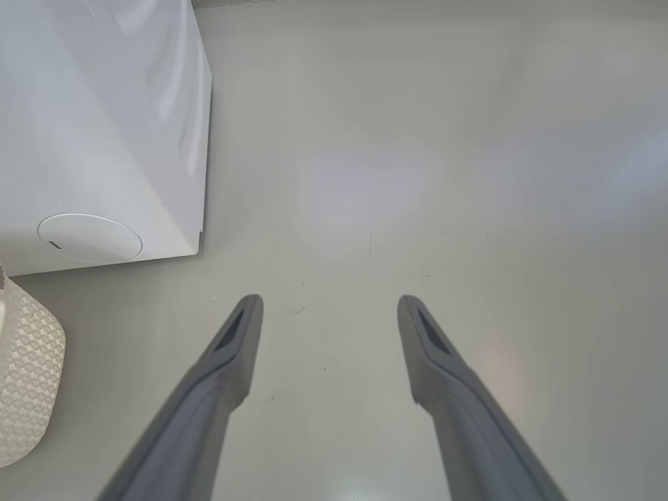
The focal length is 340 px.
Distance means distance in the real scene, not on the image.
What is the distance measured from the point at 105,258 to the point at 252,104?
1.250 ft

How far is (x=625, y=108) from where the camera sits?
642 mm

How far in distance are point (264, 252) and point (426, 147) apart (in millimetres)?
326

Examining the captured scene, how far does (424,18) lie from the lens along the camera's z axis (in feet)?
2.68

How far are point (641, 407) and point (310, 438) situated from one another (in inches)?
13.99

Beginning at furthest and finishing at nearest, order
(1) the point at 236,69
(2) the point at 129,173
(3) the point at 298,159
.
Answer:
(1) the point at 236,69 > (3) the point at 298,159 > (2) the point at 129,173

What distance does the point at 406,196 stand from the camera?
52.1 centimetres

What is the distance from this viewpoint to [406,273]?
0.45 metres

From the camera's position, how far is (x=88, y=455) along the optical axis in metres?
0.34

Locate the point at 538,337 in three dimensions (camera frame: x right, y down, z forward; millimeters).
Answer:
(240, 103, 410)

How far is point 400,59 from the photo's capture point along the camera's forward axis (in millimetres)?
718

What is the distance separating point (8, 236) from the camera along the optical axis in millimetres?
347

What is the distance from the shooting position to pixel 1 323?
0.29 metres

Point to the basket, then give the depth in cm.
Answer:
(12,347), 29.8 cm

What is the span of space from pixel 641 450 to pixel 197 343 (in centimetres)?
48.8

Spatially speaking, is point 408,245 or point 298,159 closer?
point 408,245

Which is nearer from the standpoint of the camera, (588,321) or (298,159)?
(588,321)

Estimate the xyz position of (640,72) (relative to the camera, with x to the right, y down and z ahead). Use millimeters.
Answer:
(639, -371, 709)
